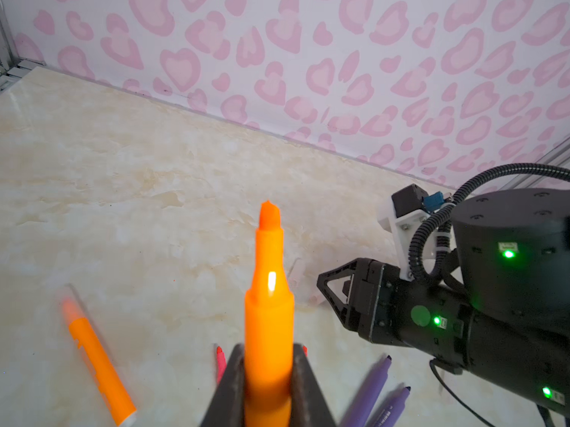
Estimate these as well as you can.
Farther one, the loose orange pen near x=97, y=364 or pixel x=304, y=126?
pixel x=304, y=126

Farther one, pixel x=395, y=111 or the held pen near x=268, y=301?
pixel x=395, y=111

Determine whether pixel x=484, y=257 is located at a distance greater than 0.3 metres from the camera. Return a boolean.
false

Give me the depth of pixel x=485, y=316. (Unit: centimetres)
18.5 centimetres

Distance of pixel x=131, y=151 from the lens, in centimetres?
37.4 centimetres

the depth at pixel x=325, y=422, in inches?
2.1 inches

